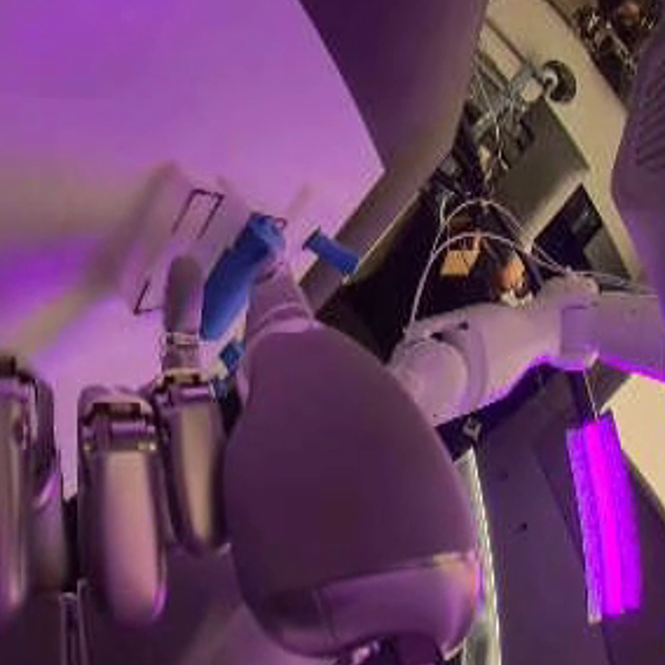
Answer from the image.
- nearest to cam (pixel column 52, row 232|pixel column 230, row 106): Pixel column 52, row 232
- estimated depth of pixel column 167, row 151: 9.1 cm
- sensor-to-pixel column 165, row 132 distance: 8.5 cm
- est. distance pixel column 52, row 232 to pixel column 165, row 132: 4.5 cm
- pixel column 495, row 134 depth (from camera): 136.7 cm
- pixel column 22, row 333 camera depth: 7.6 cm
